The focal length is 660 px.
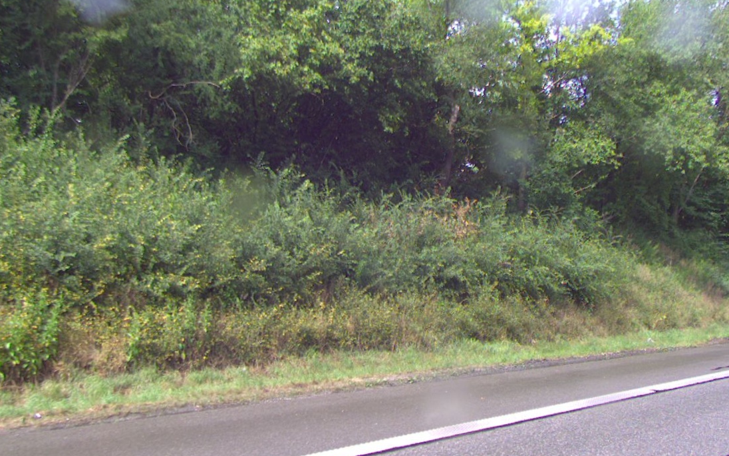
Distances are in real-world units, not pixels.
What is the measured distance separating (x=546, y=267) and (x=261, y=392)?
15527 mm

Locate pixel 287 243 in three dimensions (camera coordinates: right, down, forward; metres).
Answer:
(-1.74, 0.32, 14.68)

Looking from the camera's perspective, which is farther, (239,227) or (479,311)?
(479,311)

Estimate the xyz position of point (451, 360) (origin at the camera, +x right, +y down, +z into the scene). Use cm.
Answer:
(202, 298, 1543)

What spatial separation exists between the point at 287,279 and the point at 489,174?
47.8 ft

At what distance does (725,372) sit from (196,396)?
972cm

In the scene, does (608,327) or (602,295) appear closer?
(608,327)

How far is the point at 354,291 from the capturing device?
15402 millimetres

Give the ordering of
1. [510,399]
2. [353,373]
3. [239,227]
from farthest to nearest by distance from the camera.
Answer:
[239,227] → [353,373] → [510,399]

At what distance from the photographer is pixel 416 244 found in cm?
1771

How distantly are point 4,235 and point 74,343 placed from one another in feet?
7.35

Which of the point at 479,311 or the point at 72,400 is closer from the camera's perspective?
the point at 72,400

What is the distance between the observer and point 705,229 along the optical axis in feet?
138

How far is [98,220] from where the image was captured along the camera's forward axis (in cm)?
1144

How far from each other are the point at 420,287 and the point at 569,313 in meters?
6.33

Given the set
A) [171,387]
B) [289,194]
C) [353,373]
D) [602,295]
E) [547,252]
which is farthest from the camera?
[602,295]

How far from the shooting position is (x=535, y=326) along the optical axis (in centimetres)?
1975

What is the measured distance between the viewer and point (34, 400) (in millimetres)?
8930

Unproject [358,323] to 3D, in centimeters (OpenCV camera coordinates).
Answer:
(-14, 209, 1497)

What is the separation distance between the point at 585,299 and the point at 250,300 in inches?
541

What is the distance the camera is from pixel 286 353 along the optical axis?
1313cm

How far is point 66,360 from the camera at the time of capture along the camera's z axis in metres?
10.2

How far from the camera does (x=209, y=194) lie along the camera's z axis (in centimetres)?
1560
